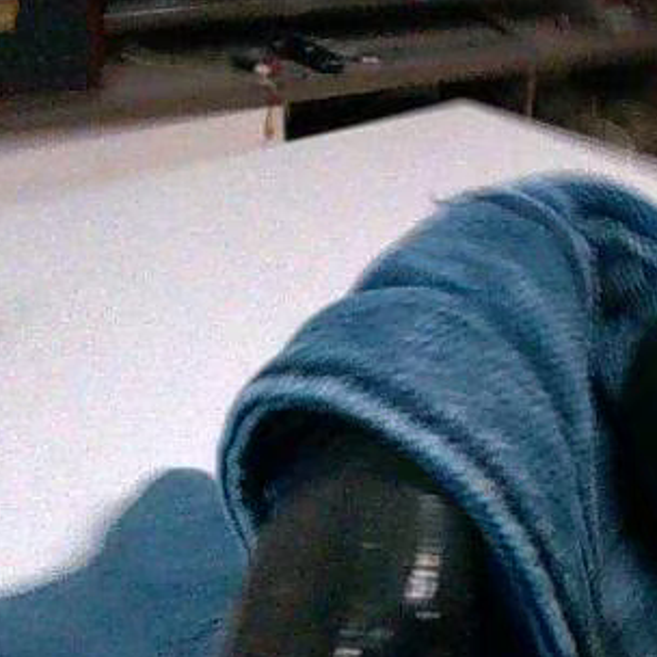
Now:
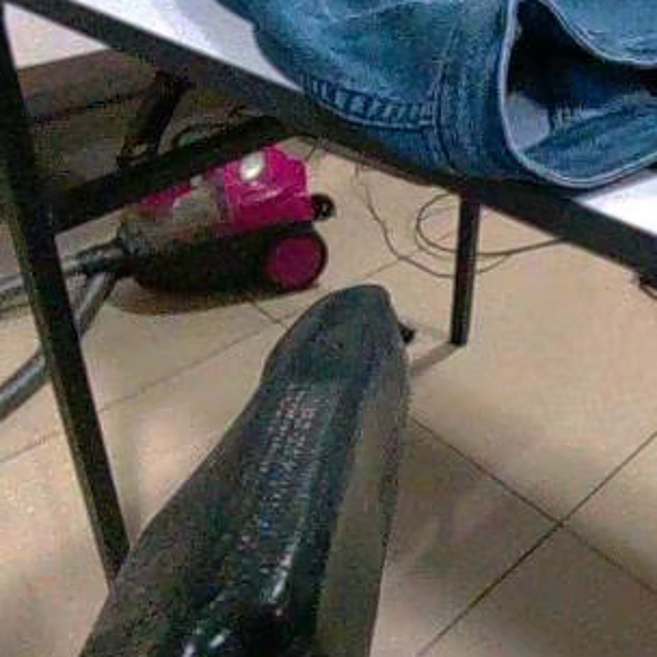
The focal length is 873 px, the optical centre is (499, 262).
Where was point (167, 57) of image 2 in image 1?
out of view
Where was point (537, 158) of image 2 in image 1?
out of view
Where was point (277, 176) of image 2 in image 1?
hidden
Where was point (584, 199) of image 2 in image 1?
out of view
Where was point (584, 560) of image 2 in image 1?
out of view
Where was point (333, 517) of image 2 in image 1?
on the gripper
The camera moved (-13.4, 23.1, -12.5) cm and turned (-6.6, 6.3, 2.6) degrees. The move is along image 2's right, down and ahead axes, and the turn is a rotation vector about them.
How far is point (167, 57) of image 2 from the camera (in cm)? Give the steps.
Match in image 1: out of view, so can't triangulate
Depth by eye ~ 37.6 cm
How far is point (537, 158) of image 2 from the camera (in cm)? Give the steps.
Match in image 1: out of view, so can't triangulate
Depth by eye ~ 28.5 cm
